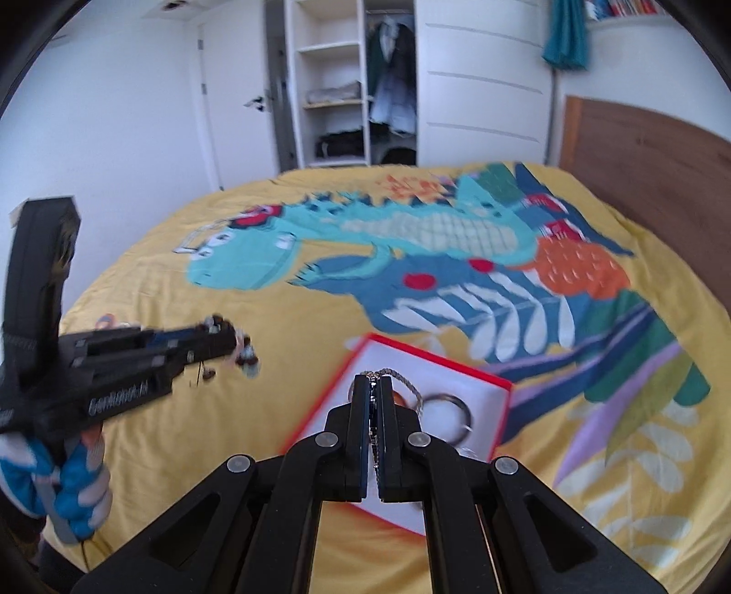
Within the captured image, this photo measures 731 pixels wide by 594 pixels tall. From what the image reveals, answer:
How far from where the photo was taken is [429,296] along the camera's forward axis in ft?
1.556

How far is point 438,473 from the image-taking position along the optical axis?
0.208 feet

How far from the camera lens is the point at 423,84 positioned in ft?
3.466

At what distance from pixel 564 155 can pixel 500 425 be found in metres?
1.347

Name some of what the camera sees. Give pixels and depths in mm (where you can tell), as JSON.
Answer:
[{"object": "open wardrobe", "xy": [343, 92], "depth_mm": 1252}, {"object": "thin silver chain", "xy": [400, 378]}]

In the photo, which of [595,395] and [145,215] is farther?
[145,215]

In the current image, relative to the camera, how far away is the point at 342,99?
4.090 ft

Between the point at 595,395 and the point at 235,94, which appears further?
the point at 235,94

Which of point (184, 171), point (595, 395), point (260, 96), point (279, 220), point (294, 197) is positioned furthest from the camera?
point (184, 171)

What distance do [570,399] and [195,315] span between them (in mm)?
645

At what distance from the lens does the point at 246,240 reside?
0.692 meters

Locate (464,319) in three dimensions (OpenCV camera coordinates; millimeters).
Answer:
(144, 11, 425)

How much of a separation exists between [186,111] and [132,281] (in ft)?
6.660

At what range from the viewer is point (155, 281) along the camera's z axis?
57.9cm

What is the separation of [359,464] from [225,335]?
0.136 meters

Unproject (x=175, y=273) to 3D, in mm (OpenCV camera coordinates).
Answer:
(-513, -100, 602)

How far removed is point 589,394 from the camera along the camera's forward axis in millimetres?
297

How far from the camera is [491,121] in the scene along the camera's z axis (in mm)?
1135
